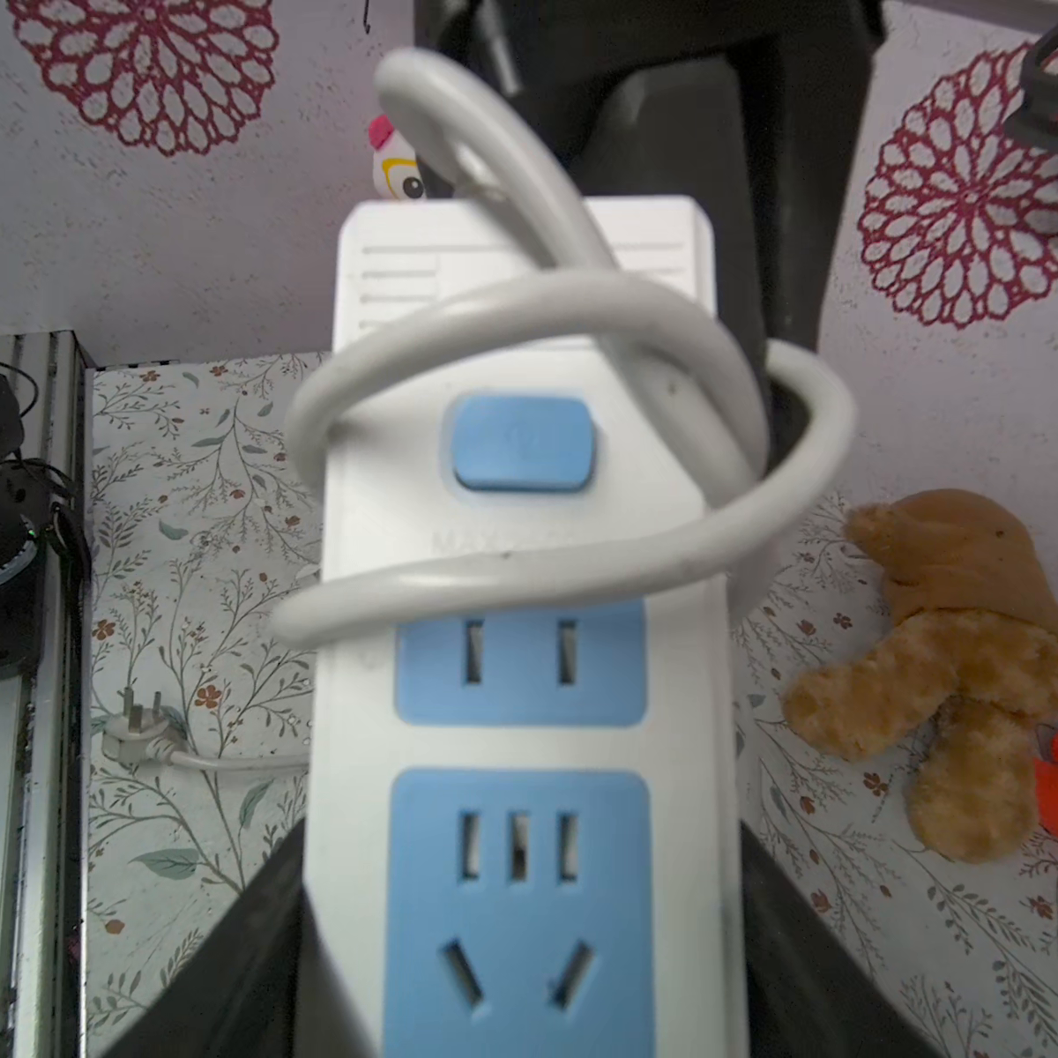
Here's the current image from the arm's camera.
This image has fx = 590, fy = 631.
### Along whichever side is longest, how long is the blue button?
1.9 centimetres

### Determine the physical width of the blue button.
1.3 centimetres

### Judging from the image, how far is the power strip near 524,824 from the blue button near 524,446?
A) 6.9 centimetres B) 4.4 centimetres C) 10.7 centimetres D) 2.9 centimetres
B

